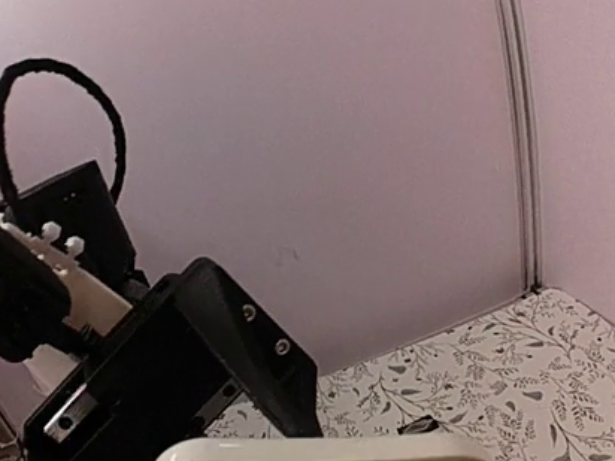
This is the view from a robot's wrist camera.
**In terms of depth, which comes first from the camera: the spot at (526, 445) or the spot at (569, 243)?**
spot at (526, 445)

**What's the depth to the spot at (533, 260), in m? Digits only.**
0.91

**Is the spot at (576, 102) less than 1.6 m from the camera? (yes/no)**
Yes.

